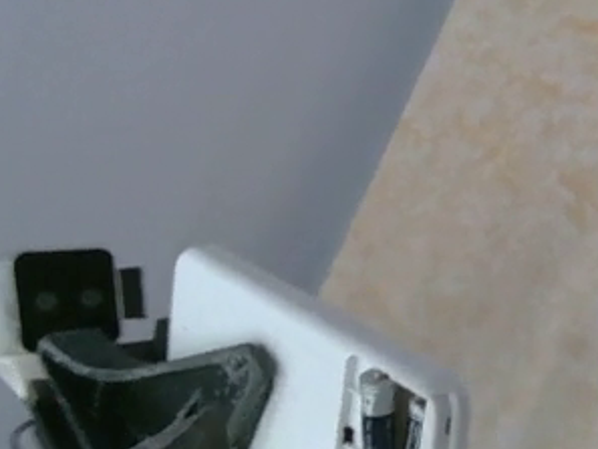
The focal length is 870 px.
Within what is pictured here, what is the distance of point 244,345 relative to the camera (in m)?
0.261

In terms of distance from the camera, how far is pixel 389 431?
0.220 metres

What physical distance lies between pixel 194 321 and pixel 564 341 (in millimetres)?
328

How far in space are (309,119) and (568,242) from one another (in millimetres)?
275

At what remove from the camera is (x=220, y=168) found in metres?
0.736

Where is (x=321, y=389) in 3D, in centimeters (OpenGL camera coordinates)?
(0.6, -4.5, -24.0)

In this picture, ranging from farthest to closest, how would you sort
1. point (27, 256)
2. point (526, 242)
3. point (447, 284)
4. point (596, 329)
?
1. point (447, 284)
2. point (526, 242)
3. point (596, 329)
4. point (27, 256)

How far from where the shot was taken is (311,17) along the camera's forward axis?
2.401 ft

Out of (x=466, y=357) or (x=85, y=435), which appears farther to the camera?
(x=466, y=357)

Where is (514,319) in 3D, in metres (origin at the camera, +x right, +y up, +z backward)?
(0.148, -0.064, -0.587)

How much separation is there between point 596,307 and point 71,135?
38.5 centimetres

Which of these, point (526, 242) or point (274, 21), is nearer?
point (526, 242)

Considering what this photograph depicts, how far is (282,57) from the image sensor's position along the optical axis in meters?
0.731

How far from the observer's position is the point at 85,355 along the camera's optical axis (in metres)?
0.331

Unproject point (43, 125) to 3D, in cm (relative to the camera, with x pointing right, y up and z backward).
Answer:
(-16.7, 6.5, -65.8)

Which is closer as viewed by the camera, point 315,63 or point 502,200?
point 502,200

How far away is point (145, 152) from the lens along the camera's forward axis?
701 mm

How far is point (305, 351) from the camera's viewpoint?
0.246 meters

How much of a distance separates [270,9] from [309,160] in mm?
130

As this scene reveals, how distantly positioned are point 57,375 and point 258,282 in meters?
0.100

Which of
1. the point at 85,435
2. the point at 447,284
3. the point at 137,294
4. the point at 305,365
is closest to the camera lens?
the point at 305,365

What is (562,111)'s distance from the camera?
60.6 cm

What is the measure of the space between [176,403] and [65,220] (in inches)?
16.38
